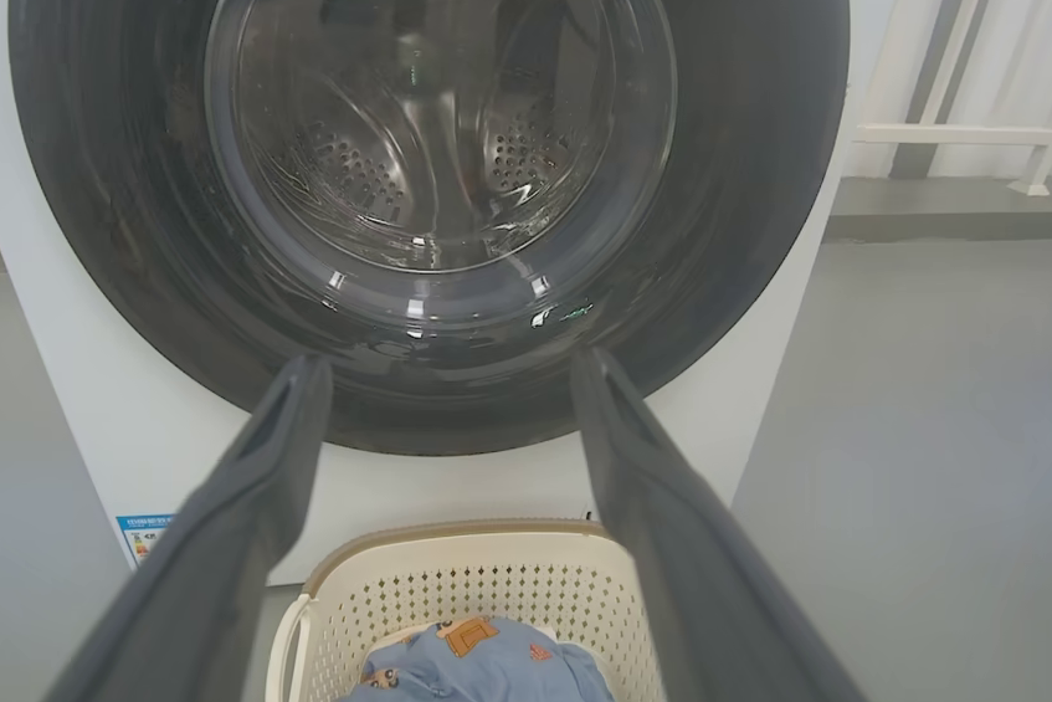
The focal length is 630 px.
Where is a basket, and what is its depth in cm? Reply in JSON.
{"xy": [470, 582], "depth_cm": 52.1}
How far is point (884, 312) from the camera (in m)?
1.064
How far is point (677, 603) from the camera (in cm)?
7.0
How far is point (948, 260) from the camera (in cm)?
122.5
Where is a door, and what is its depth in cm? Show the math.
Position in the image: (743, 73)
Opposite edges: (26, 140), (834, 140)
Size in the image = 834 - 26 = 808 px
Physical size ≈ 46.3 cm
Depth = focal length · physical size / size in the image = 630 · 46.3 / 808 = 36.1 cm
